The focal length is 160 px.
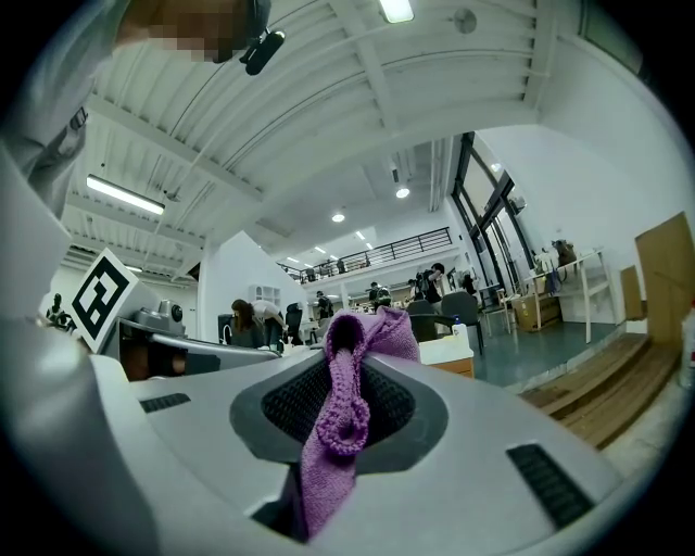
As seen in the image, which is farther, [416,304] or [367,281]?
[367,281]

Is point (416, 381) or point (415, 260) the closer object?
point (416, 381)

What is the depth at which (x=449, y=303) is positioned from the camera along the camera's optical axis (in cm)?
174.8

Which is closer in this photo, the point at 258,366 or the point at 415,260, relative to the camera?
the point at 258,366

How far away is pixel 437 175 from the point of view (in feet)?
14.899

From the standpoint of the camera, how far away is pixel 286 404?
62mm

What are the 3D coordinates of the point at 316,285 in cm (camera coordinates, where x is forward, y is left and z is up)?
(680.2, 118.9, -53.2)

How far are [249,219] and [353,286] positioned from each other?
200.16 inches

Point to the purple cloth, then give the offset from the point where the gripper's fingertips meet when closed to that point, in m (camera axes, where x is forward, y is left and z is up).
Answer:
(345,402), offset (-0.031, -0.008, -0.018)

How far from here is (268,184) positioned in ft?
6.309

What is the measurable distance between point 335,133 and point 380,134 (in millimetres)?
485

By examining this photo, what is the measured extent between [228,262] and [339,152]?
132.43 inches

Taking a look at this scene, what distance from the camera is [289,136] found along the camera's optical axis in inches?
54.70

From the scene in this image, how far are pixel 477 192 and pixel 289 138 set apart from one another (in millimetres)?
4938

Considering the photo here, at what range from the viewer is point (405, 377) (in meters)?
0.066

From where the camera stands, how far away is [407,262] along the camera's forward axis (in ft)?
20.113

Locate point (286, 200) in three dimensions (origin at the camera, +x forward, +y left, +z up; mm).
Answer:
(2028, 788, 972)

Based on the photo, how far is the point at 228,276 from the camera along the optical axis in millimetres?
3271
